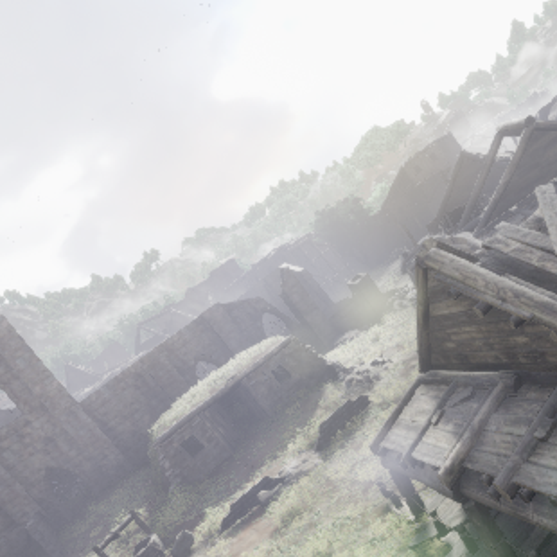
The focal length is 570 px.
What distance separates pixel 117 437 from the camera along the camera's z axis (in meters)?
34.0

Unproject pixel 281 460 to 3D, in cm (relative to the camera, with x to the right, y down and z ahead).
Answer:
(14, 792, 2420)

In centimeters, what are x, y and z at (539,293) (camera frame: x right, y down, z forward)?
(461, 26, 962)

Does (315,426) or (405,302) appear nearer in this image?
(315,426)

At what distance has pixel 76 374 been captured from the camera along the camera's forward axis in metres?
63.7

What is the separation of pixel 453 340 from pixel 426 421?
2.08 metres

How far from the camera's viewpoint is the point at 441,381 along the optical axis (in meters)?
14.1

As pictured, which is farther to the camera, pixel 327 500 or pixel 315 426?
pixel 315 426

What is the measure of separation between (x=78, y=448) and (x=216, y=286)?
150 feet

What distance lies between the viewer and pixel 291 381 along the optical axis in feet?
94.9

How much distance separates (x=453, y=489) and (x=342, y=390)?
52.7 ft

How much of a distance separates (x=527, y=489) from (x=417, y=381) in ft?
22.9

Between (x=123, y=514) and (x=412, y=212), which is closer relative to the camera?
(x=123, y=514)

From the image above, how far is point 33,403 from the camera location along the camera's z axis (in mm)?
33266

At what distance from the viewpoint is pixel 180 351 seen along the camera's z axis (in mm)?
36306

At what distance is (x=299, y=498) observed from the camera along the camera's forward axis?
20.3m

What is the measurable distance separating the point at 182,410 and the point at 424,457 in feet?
59.9

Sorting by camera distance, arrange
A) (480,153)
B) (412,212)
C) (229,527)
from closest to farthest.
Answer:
(229,527)
(480,153)
(412,212)

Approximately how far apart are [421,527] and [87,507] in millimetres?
23383

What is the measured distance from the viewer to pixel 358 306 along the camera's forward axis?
40.7m

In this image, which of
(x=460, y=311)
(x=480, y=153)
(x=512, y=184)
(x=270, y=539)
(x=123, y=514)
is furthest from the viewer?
(x=480, y=153)

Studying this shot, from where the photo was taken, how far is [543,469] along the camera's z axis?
8.26 meters

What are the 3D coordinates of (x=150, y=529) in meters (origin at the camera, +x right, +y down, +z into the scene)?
(-5.24, 10.43, 23.61)
